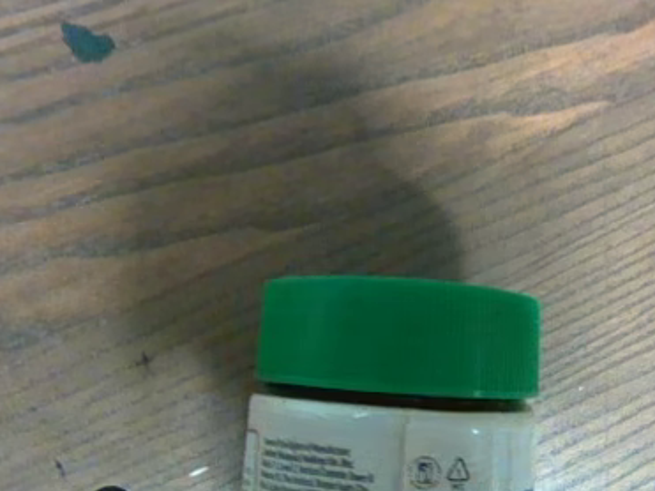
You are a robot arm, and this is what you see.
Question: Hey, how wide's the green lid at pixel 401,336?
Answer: 0.022 m.

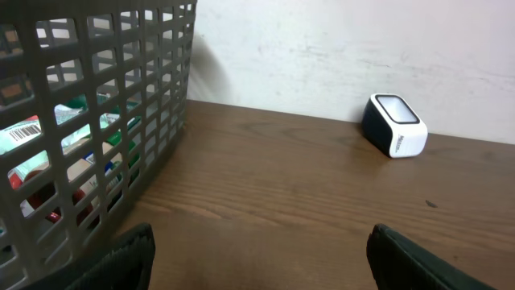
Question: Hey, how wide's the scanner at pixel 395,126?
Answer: 0.136 m.

